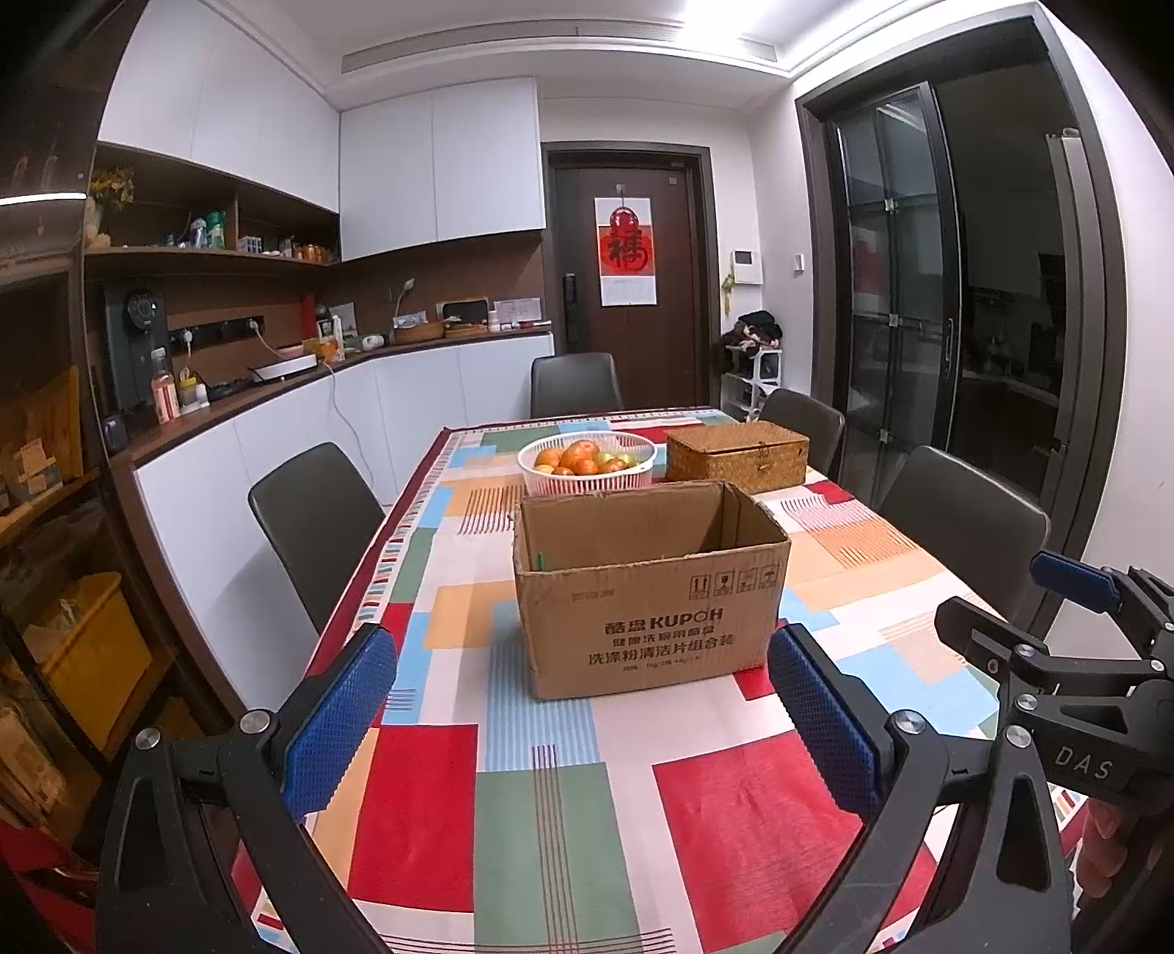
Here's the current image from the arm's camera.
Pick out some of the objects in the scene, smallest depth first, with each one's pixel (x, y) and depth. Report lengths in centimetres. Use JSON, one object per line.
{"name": "brown cardboard box", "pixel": [662, 585], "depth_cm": 34.4}
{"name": "woven wicker box", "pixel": [756, 456], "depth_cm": 75.3}
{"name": "white plastic fruit basket", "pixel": [537, 483], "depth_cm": 76.3}
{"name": "dark gray chair", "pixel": [319, 515], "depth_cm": 87.4}
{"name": "dark gray chair", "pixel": [824, 425], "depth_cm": 92.1}
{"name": "dark gray chair", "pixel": [585, 383], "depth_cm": 189.0}
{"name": "white wall intercom", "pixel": [746, 268], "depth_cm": 223.1}
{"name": "red wall calendar", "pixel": [624, 225], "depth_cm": 225.6}
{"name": "white storage rack", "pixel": [743, 397], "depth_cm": 238.3}
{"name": "brown door", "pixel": [657, 351], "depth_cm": 259.2}

